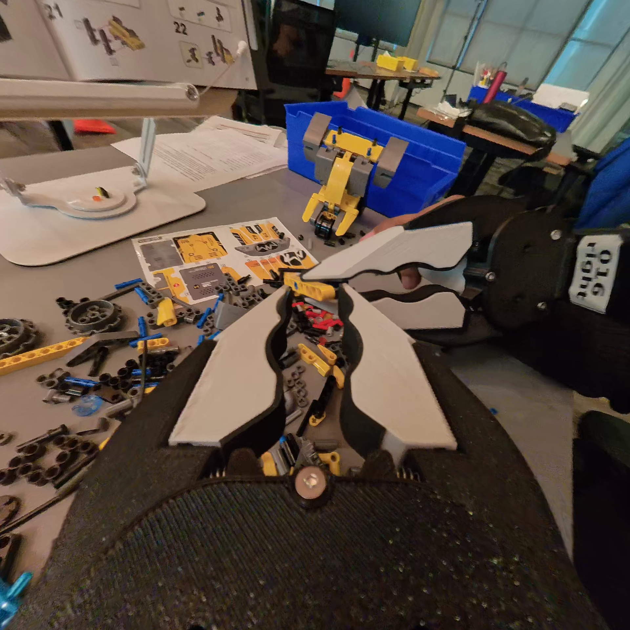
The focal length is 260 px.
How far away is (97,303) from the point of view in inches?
9.14

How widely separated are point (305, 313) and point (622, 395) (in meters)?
0.31

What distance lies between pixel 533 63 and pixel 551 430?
691.2 centimetres

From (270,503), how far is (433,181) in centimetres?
64.7

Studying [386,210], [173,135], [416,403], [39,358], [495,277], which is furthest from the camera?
[173,135]

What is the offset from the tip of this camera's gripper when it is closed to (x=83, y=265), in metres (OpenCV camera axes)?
(-0.240, -0.036, 0.121)

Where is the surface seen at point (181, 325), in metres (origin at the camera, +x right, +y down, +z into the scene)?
(-0.124, 0.010, 0.246)

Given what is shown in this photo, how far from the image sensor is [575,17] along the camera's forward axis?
397.1 centimetres

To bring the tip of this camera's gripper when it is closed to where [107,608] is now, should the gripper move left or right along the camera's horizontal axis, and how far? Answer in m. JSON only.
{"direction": "left", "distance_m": 0.030}

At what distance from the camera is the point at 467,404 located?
0.238 feet

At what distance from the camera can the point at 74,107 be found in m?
0.21

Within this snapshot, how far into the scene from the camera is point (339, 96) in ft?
10.49

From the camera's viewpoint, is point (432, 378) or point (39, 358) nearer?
point (432, 378)

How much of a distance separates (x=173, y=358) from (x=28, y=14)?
0.861 feet

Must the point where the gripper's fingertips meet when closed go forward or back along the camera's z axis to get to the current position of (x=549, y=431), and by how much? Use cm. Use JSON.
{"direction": "forward", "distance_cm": 8.6}

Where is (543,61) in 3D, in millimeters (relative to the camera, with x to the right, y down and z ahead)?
(3757, -4173, 4352)

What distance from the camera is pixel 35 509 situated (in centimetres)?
14.7

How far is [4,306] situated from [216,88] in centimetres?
29.2

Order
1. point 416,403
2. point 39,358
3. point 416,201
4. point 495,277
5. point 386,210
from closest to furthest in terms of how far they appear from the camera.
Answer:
point 416,403, point 495,277, point 39,358, point 416,201, point 386,210

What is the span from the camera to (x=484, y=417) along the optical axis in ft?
0.23

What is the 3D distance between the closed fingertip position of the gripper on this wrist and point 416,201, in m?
0.35

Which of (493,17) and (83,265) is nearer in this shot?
(83,265)

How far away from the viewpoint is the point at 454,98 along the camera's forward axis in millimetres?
1593

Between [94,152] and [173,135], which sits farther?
[173,135]

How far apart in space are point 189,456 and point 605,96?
6788 mm

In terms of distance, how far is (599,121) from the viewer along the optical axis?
13.327 feet

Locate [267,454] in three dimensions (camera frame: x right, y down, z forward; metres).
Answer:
(-0.033, 0.096, 0.183)
